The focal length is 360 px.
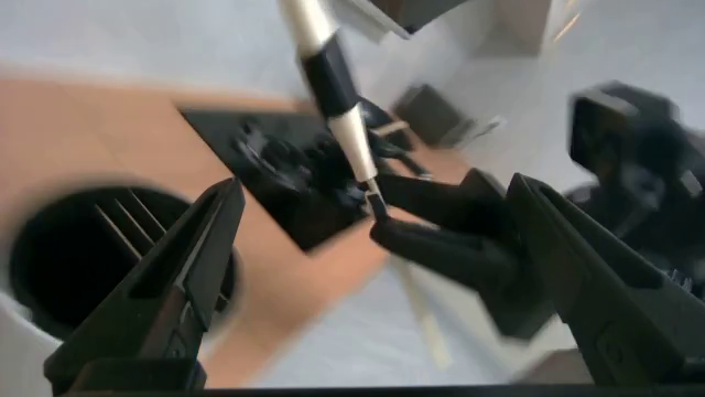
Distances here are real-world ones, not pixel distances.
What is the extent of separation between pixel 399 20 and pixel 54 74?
2.610 ft

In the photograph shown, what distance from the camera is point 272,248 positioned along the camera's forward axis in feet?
1.99

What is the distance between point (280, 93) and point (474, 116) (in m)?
1.02

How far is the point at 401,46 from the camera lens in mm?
1299

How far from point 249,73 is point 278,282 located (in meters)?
0.66

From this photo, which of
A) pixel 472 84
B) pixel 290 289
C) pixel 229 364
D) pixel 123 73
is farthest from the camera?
pixel 472 84

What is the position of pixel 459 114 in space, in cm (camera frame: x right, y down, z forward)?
(46.5, -38.1, 153.4)

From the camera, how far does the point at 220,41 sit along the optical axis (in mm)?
836

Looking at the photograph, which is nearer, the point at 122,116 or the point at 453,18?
the point at 122,116

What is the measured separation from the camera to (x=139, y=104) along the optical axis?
66.3 centimetres

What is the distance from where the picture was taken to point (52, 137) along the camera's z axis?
48.1 cm

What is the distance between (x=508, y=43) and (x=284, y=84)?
1.13 metres

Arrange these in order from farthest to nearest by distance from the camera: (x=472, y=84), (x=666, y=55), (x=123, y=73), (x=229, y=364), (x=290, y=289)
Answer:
(x=472, y=84), (x=666, y=55), (x=123, y=73), (x=290, y=289), (x=229, y=364)

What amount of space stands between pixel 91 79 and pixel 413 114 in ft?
4.12

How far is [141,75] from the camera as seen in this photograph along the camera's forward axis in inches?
29.21

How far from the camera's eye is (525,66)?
5.320 ft

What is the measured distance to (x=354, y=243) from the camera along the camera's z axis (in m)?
0.79

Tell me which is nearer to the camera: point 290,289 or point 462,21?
point 290,289

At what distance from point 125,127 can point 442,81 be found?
1.51 meters

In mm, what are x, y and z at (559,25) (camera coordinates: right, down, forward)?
(810, -691, 1382)

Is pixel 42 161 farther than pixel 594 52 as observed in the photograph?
No

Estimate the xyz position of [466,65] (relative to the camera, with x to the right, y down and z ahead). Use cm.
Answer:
(55.8, -66.7, 173.0)

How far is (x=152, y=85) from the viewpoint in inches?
29.15
